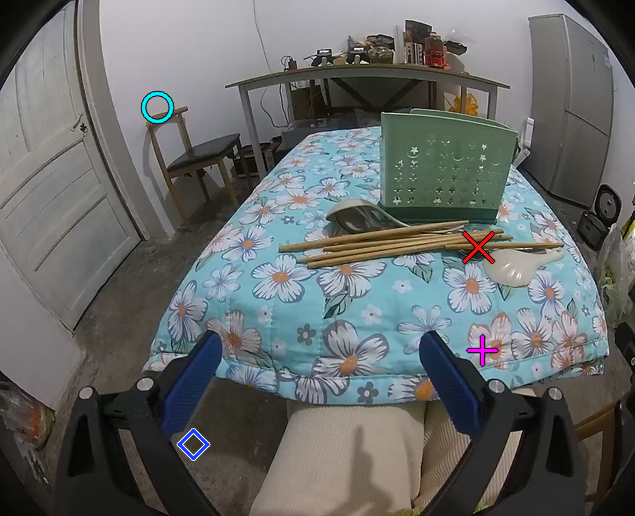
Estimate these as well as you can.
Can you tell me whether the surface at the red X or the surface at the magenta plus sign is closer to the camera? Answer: surface at the magenta plus sign
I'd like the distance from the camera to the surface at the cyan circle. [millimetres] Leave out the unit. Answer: 906
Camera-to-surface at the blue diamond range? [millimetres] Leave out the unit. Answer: 488
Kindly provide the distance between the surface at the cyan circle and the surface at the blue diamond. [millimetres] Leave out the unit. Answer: 1536
